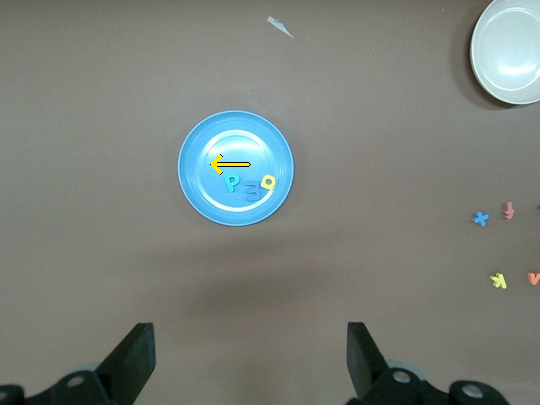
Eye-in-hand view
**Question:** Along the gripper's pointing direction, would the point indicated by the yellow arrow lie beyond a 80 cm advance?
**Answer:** No

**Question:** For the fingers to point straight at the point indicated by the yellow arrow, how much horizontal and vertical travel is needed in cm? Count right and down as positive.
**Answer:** [-9.7, -9.8]

